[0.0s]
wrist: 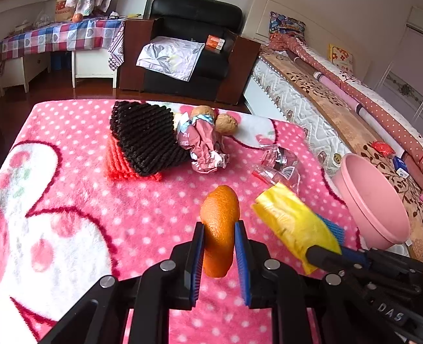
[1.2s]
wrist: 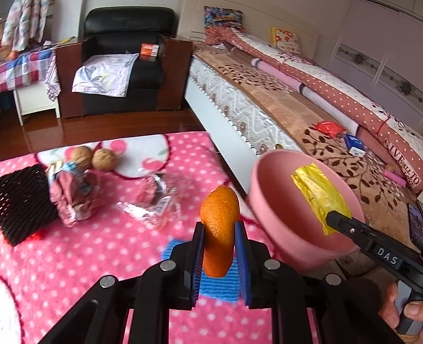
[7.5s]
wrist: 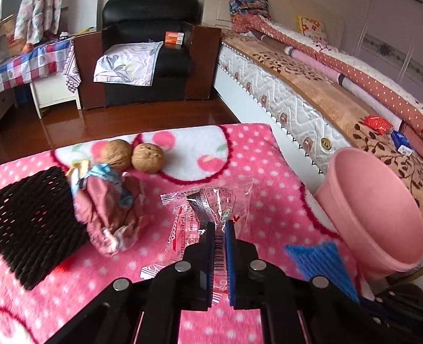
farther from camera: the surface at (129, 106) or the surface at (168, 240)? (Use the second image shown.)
surface at (129, 106)
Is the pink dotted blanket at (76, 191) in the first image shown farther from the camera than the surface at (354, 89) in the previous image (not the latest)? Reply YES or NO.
NO
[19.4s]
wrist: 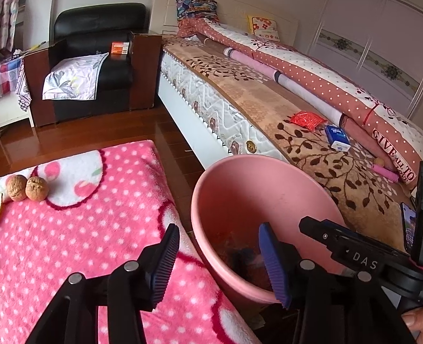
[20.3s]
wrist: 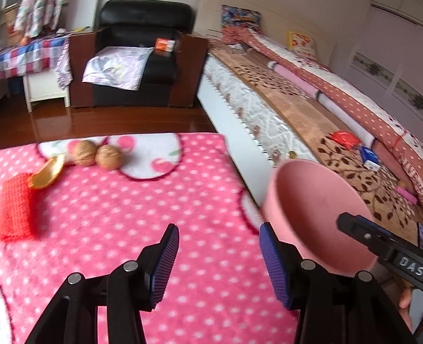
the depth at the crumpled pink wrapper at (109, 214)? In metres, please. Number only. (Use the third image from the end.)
0.140
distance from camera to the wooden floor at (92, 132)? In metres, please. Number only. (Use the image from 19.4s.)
1.066
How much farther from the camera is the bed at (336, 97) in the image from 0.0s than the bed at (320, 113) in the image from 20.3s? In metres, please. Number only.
0.197
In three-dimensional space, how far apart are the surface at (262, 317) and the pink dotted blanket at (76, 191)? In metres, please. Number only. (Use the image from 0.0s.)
0.223
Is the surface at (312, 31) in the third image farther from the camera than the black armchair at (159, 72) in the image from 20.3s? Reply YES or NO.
YES
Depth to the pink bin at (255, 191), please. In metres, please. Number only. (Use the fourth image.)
0.345
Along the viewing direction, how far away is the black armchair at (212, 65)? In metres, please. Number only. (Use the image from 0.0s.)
1.208
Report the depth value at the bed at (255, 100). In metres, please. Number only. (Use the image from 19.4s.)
0.564
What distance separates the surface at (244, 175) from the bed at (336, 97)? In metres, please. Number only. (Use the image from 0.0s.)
0.900
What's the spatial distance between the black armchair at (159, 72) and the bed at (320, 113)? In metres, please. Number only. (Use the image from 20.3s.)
0.981
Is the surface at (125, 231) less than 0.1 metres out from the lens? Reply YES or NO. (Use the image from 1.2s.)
NO
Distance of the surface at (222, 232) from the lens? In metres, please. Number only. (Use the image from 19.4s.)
0.406
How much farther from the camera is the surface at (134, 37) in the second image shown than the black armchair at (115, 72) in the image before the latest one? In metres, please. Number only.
0.241
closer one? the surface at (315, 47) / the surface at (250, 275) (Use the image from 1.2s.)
surface at (250, 275)
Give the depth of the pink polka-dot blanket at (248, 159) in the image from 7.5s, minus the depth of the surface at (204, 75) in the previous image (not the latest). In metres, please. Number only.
-0.460
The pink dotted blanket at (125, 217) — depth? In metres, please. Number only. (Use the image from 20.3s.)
0.211
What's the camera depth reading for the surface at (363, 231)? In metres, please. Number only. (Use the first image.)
0.247
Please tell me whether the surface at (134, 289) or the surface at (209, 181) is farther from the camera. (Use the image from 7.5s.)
surface at (209, 181)
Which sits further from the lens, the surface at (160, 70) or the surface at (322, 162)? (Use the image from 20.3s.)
surface at (160, 70)
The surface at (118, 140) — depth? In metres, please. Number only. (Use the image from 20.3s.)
0.277
